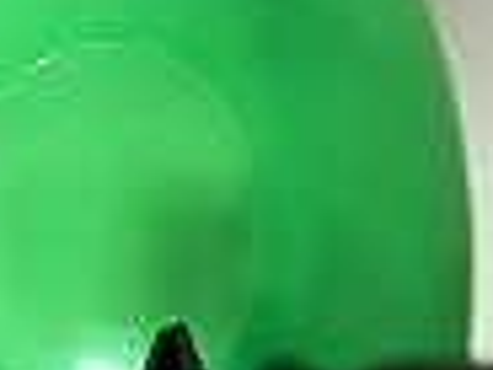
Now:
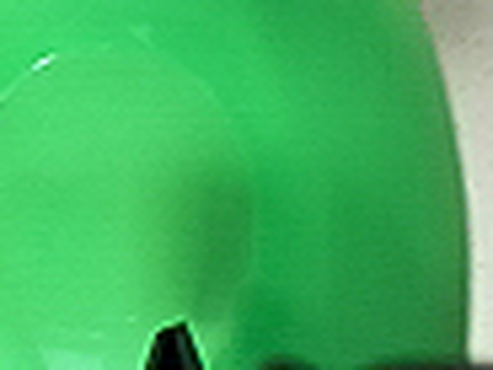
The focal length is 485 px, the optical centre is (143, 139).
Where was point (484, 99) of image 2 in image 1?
hidden
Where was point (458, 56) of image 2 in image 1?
hidden
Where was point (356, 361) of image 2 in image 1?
on the gripper
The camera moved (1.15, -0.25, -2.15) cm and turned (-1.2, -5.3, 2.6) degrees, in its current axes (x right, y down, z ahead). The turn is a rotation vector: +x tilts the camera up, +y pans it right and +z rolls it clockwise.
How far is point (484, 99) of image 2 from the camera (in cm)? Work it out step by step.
Same point in image 1: hidden, so can't triangulate
Depth by eye ~ 60.5 cm
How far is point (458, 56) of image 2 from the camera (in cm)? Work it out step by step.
Same point in image 1: hidden, so can't triangulate
Depth by eye ~ 61.6 cm
